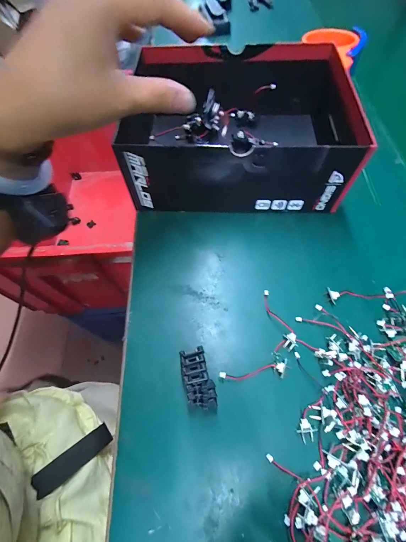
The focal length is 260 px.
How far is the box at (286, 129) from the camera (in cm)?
31.6
